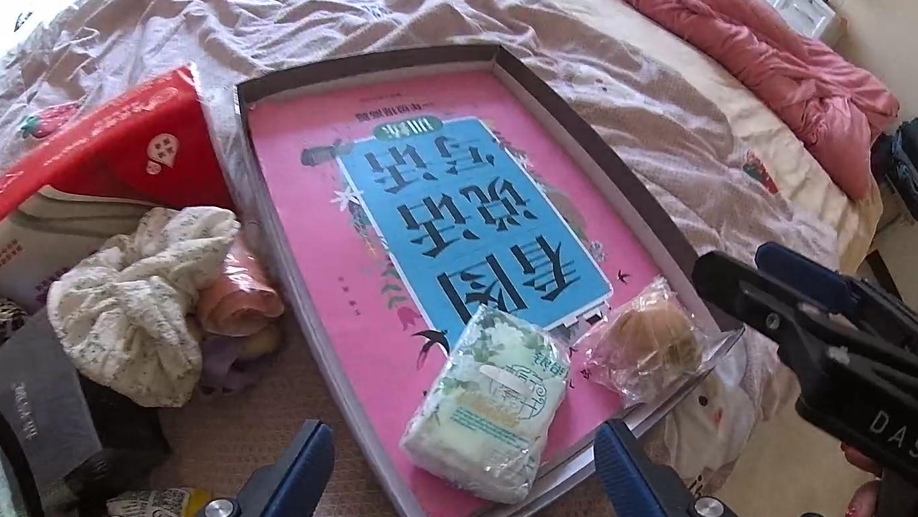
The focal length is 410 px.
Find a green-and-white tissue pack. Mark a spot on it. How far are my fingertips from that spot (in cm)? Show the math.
Where the fingertips would meet: pixel (466, 422), depth ≈ 13.1 cm
Green-and-white tissue pack: pixel (488, 406), depth ≈ 16.2 cm
Ahead = object depth - fingertip depth = 16.2 - 13.1 = 3.1 cm
Right of the fingertips ≈ 0.9 cm
Down from the fingertips ≈ 0.2 cm
Total distance = sqrt(ahead^2 + right^2 + down^2) = sqrt(3.1^2 + 0.9^2 + 0.2^2) = 3.2 cm
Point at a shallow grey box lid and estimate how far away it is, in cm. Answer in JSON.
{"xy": [578, 117], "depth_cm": 27.1}
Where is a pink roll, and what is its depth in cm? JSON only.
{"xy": [239, 297], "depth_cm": 15.3}
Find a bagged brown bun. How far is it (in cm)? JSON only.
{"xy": [648, 346], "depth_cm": 18.7}
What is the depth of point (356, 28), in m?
0.308
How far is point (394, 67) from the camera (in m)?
0.276
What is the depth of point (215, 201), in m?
0.199
